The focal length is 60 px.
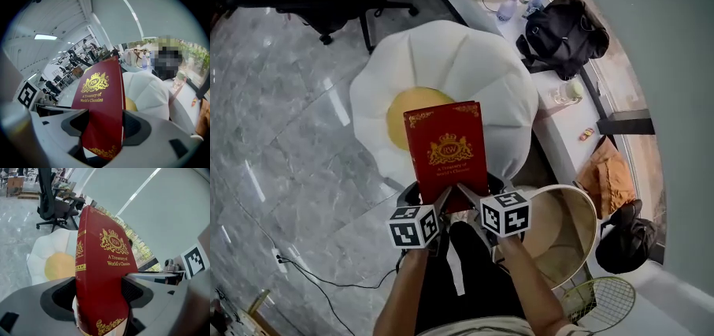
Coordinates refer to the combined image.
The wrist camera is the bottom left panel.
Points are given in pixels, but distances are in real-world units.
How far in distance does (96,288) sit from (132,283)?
0.057 metres

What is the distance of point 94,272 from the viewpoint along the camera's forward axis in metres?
0.091

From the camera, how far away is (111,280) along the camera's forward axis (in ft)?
0.343

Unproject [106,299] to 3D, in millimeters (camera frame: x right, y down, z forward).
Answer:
(5, 81, 87)

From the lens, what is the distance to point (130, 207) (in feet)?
2.208

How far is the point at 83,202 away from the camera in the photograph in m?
0.966

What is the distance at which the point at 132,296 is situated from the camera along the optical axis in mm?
78

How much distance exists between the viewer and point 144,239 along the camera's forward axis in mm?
658

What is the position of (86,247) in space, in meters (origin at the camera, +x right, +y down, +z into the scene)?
(-0.030, -0.008, 0.095)

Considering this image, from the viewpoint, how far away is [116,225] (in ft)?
0.557

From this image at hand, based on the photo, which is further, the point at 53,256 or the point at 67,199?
the point at 67,199

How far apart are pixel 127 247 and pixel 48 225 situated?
133.0cm

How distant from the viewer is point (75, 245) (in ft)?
1.939

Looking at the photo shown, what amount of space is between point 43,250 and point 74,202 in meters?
0.646

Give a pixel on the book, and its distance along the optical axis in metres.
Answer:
[102,282], 0.094 metres

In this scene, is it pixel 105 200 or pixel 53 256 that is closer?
pixel 53 256

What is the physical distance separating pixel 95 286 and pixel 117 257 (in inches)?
2.82
